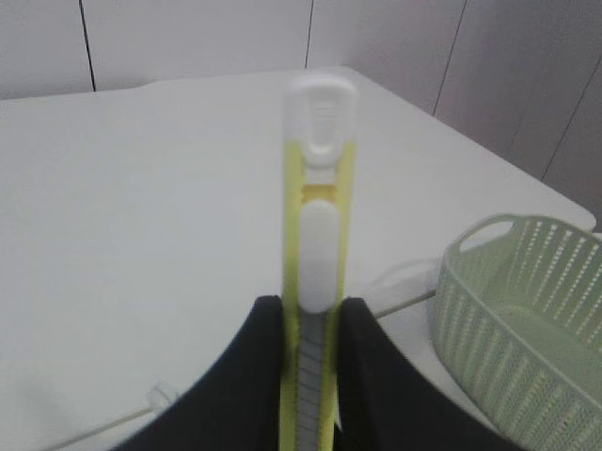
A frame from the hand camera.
Question: distance camera the point at x=519, y=233
Answer: 40.4 cm

Question: The point at x=538, y=376: less than 40 cm from camera? (Y/N)
Answer: Y

Question: Can you measure the point at x=519, y=233 to the point at x=589, y=61?
Answer: 126.4 cm

Question: How far is it from the point at x=538, y=376 over to the point at x=388, y=51?
Answer: 85.4 cm

Question: For the point at x=484, y=98 and the point at x=388, y=51, which is farther from the camera?
Answer: the point at x=484, y=98

Question: So is the point at x=164, y=286 further from the camera than 53 cm, would you say? (Y/N)
Answer: N

Question: In this image, is the point at x=589, y=61 over 60 cm away from the camera? (Y/N)
Answer: Y

Question: From the viewpoint of this shot, is the point at x=253, y=357 under 7 cm away? (Y/N)
Answer: N

